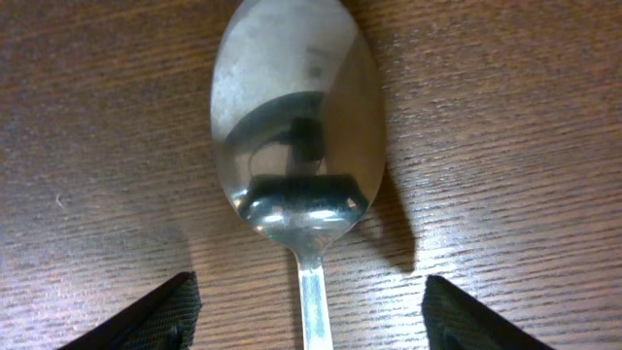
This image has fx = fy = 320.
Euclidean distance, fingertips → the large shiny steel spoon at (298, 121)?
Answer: 2.1 inches from the fingertips.
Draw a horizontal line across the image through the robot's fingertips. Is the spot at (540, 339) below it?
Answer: Yes.
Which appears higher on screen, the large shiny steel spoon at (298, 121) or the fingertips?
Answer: In the photo, the large shiny steel spoon at (298, 121) appears higher than the fingertips.
